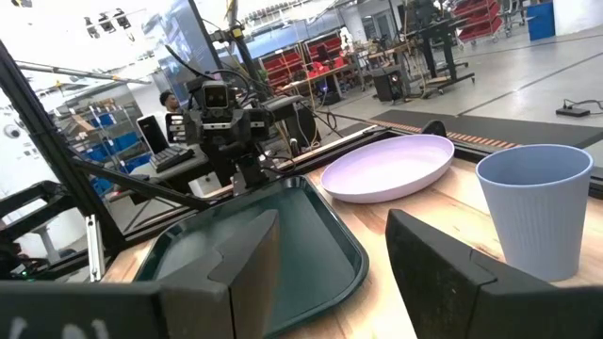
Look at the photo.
<question>How far does the spot at pixel (470, 70) lie from the point of view of this shot (m)?</question>
<answer>5.00 m from the camera.</answer>
<question>Which sits in front relative to the camera, the spot at pixel (505, 46) or the spot at pixel (26, 24)?</question>
<answer>The closer one is the spot at pixel (26, 24).</answer>
<question>The spot at pixel (410, 90) is how far from the camera (m)?</question>
<answer>It's about 4.95 m away.</answer>
<question>the spot at pixel (53, 66) or the spot at pixel (466, 269) nearer to camera</question>
<answer>Looks like the spot at pixel (466, 269).</answer>
<question>how far away is the spot at pixel (561, 320) from the camera in this shot
Measure in m.</question>
<answer>That's 0.04 m.</answer>
